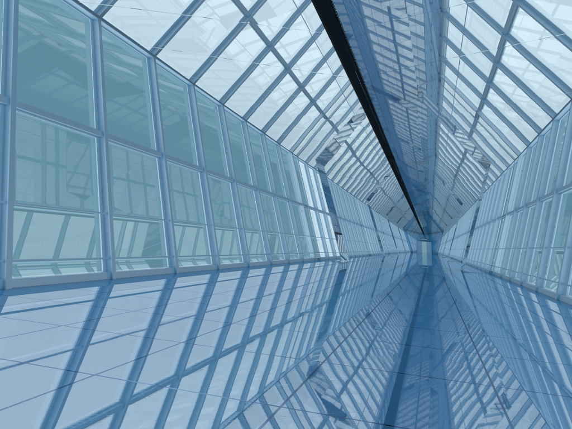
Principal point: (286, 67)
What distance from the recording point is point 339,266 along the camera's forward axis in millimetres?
15777

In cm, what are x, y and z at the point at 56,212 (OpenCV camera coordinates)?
(-1987, 1257, 4088)

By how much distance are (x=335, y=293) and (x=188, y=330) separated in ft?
13.3

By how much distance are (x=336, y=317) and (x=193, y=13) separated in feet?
15.5

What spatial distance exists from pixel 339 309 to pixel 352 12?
3644 mm

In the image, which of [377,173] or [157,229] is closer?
[377,173]

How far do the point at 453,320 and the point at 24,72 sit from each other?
51338 mm

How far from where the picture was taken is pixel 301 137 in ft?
54.7

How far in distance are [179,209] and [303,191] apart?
10.1 meters

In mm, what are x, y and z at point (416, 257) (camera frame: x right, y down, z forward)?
(11291, 16505, 40939)

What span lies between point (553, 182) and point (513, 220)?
909 centimetres

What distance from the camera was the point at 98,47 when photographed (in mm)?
8781

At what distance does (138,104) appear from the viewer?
42.4m

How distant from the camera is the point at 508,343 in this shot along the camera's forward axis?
411 centimetres

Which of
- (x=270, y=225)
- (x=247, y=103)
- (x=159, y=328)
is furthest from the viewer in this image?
(x=270, y=225)

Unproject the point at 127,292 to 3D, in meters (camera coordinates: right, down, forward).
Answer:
(-1.91, 2.72, 5.70)

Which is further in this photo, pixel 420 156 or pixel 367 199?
pixel 367 199

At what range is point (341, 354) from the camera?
327 centimetres

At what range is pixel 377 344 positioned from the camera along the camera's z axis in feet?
12.1

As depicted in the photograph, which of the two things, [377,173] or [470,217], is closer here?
[377,173]

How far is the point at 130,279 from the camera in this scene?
733 cm

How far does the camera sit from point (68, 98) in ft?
150

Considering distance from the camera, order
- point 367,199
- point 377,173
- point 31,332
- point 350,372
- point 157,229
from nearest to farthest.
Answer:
point 350,372, point 31,332, point 377,173, point 157,229, point 367,199
